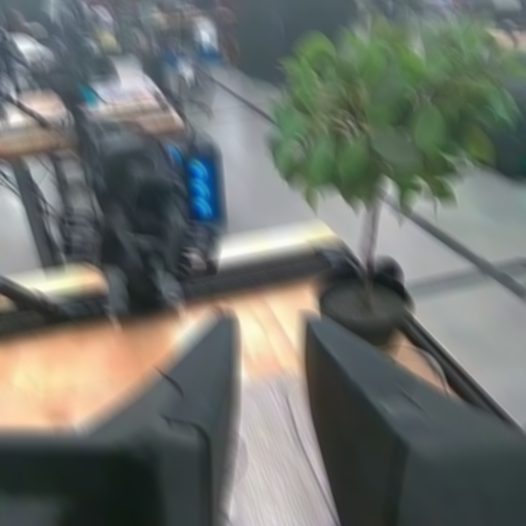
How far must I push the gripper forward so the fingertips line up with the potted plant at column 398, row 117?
About 32.1 centimeters.

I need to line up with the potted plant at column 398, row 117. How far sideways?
Right: 14.5 centimeters.

